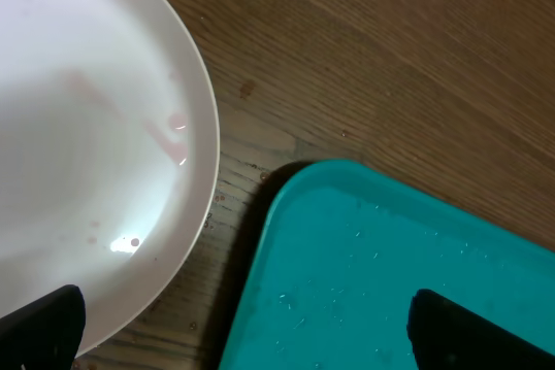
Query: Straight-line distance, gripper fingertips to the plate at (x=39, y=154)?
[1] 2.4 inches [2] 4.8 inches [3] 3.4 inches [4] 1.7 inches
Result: 2
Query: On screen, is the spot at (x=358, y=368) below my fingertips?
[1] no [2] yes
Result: 2
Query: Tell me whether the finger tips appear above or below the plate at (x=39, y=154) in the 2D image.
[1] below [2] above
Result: 1
